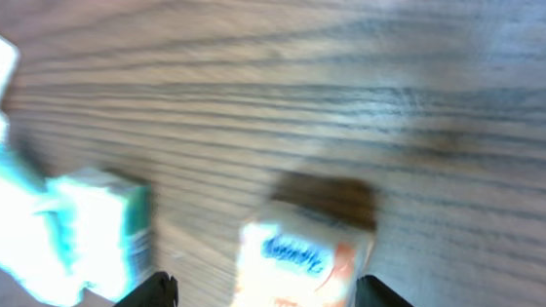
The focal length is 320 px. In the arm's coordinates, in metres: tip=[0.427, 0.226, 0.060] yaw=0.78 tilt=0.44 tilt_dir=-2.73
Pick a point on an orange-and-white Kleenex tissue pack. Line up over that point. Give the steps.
Orange-and-white Kleenex tissue pack: pixel (305, 251)
Where the gripper would land: (307, 241)
Error right in the image ≈ 0.000 m
Error up in the image ≈ -0.004 m
Image right, in the arm's axes = (cos(yaw), sin(yaw)) = (cos(0.78), sin(0.78)) = (0.711, 0.703)
Image up, in the arm's axes = (-sin(yaw), cos(yaw)) = (-0.703, 0.711)
Move = error right * image right + error up * image up = 0.000 * (0.711, 0.703) + (-0.004) * (-0.703, 0.711) = (0.003, -0.003) m
New position = tip + move = (0.427, 0.226) + (0.003, -0.003) = (0.430, 0.223) m
Length of the move = sqrt(0.003^2 + (-0.003)^2) = 0.004 m
Lined up before the move (within 0.02 m)? 0.004 < 0.02, so yes
